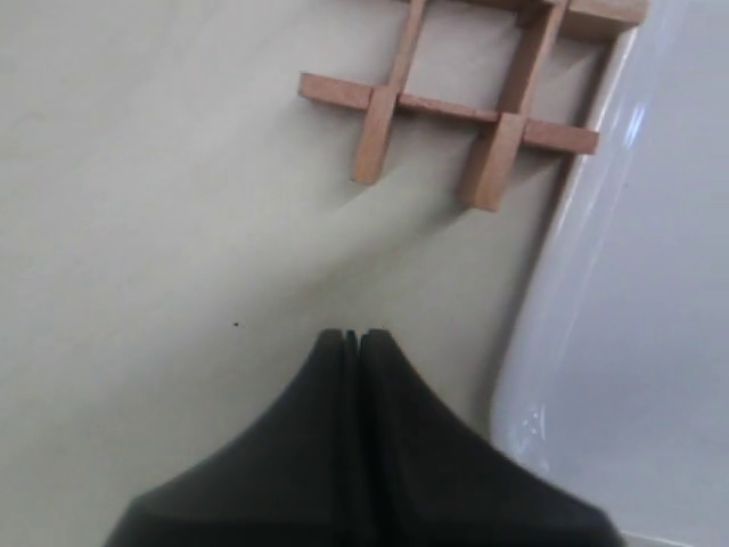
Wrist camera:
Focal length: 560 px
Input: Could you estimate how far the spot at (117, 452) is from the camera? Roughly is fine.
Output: Roughly 0.18 metres.
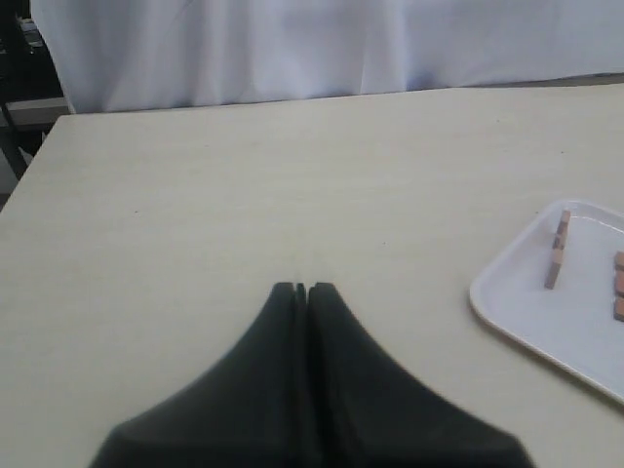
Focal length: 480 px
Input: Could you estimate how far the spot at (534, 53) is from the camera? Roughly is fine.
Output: Roughly 0.65 metres.
